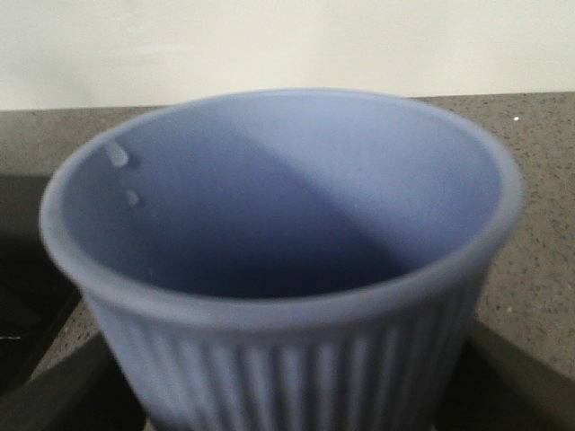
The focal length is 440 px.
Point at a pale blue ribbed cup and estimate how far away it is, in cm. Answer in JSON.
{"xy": [278, 253], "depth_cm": 12.9}
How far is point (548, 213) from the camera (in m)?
0.25
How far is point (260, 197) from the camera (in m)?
0.12
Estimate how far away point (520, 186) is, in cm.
7.0
